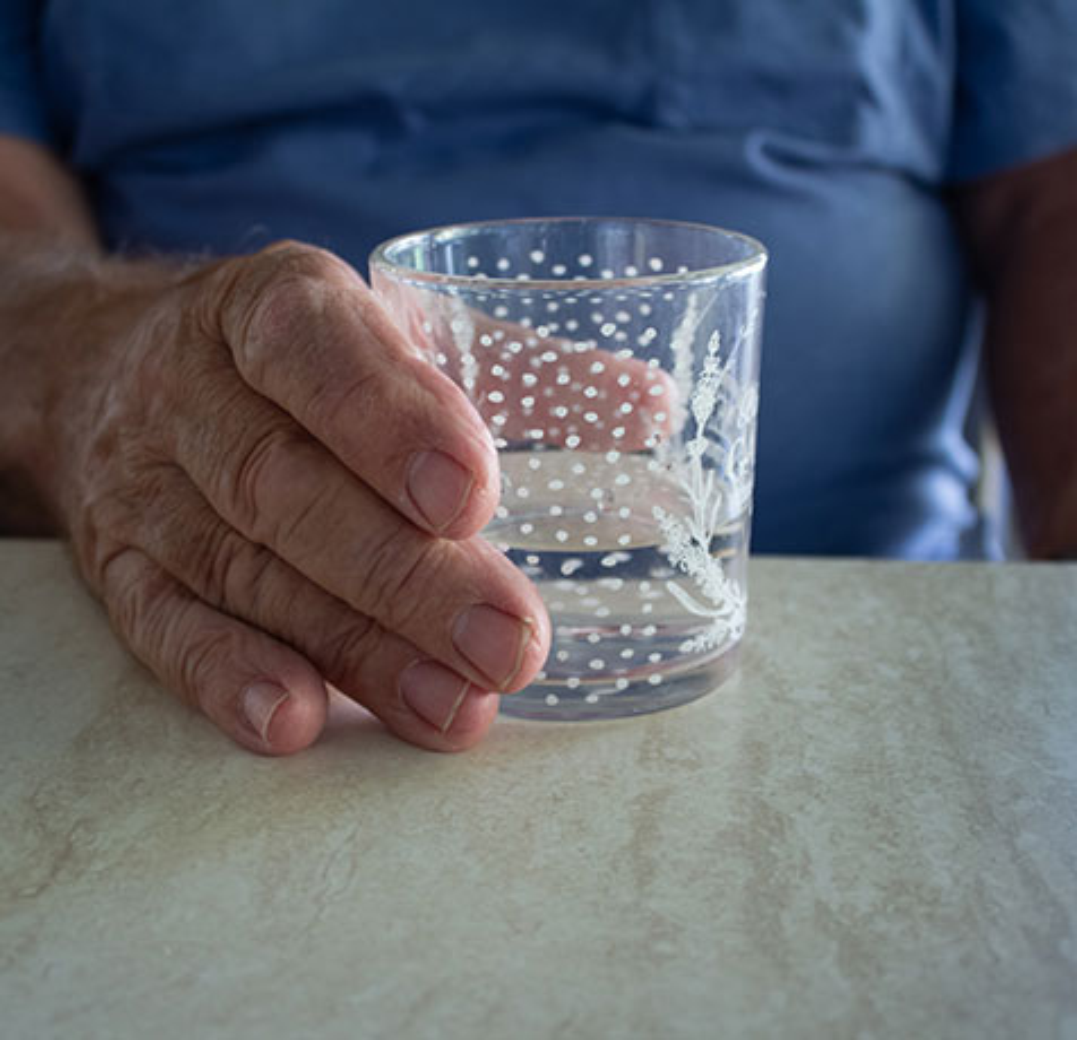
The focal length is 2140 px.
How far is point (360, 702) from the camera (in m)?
0.435
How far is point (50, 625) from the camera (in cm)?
49.2
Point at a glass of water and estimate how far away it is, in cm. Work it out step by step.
Pixel: (607, 435)
Edges: (553, 222), (670, 706)
Size in pixels = sqrt((670 - 553)^2 + (706 - 222)^2) = 498 px
True size ≈ 9.8 cm
Distance from the camera = focal length * true size / size in pixels = 2140 * 9.8 / 498 = 42.1 cm
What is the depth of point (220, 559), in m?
0.453
